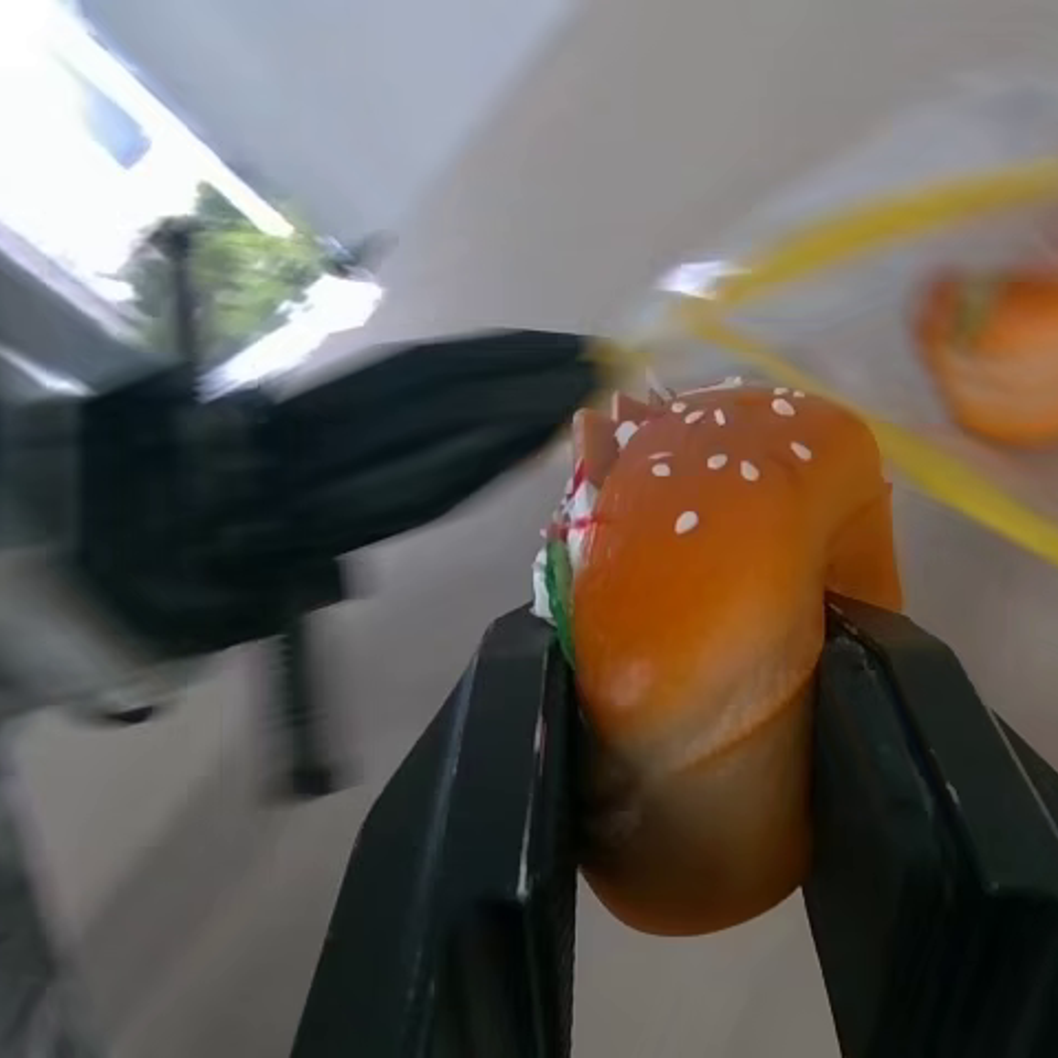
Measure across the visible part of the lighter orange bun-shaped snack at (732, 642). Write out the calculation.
Real size ≈ 5.0 cm
Endpoints: (707, 391), (759, 913)
Size in the image = sqrt((759 - 707)^2 + (913 - 391)^2) = 525 px
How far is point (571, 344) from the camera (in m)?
0.18
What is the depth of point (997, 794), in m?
0.06
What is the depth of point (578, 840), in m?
0.07
